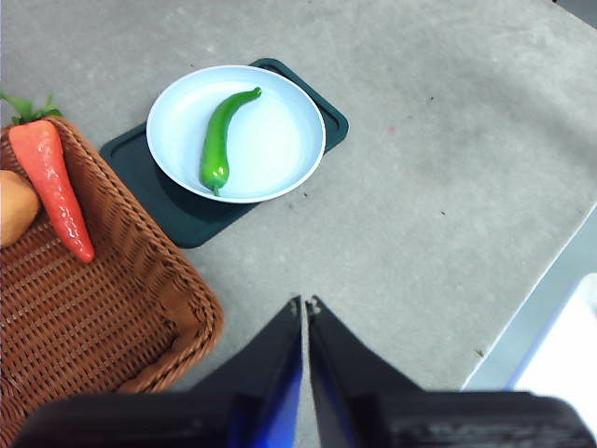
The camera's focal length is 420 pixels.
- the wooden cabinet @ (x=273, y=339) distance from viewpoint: Can't see any wooden cabinet
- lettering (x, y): No lettering visible
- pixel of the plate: (x=280, y=168)
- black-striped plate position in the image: Black-striped plate not found
